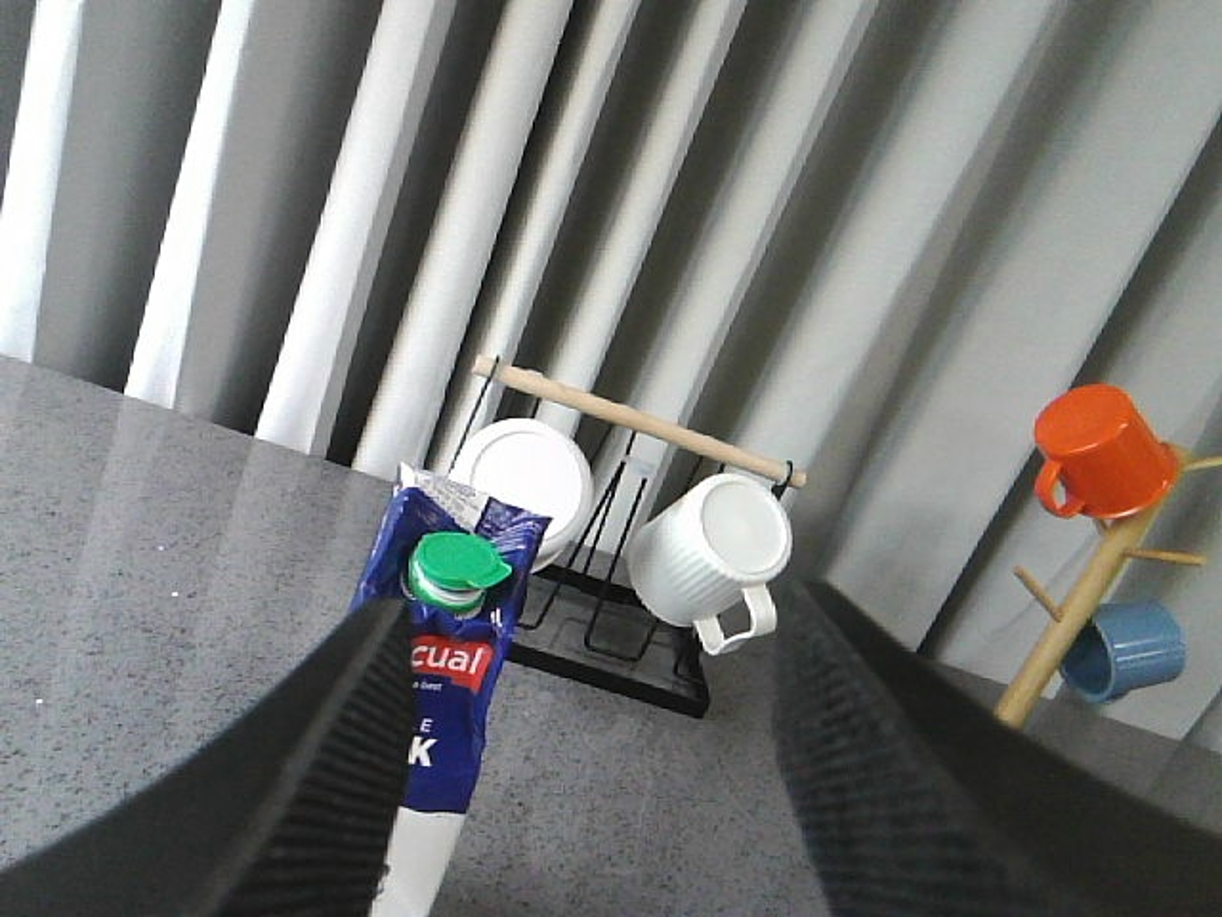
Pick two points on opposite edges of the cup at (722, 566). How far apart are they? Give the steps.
Actual size ≈ 11.5 cm
Endpoints: (658, 616), (786, 518)
Size in pixels = sqrt((786 - 658)^2 + (616 - 518)^2) = 161 px
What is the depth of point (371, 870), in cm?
9.6
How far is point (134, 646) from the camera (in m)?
0.514
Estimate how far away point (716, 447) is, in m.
0.649
